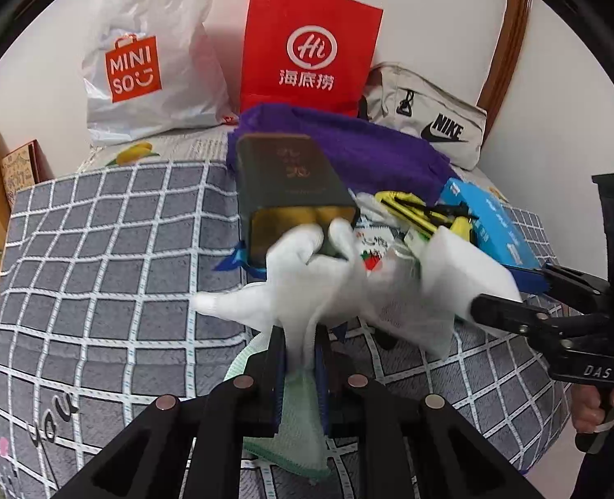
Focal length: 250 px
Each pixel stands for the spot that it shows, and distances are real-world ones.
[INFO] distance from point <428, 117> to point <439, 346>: 0.463 metres.
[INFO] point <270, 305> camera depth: 0.120 metres.
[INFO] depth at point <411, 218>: 0.235 metres.
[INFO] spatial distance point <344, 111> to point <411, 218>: 0.310 metres.
